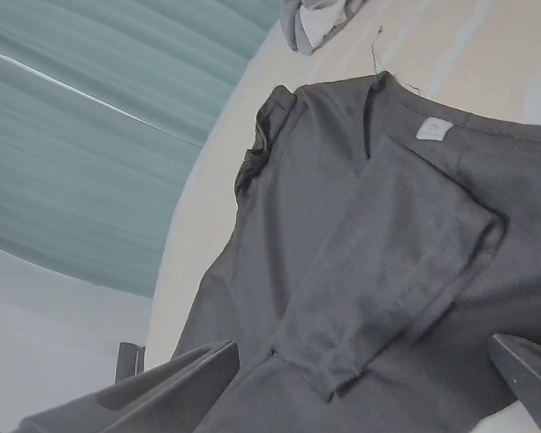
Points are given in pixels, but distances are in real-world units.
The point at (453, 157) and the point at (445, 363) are 100 millimetres apart.
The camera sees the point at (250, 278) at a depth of 295 millimetres.
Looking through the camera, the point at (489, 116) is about 104 millimetres away.
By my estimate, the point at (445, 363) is 90 millimetres from the camera.
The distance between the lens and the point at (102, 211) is 1974 millimetres.
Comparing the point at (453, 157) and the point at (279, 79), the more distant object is the point at (279, 79).
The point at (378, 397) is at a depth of 115 millimetres.
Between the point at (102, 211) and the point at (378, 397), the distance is 2265 millimetres.
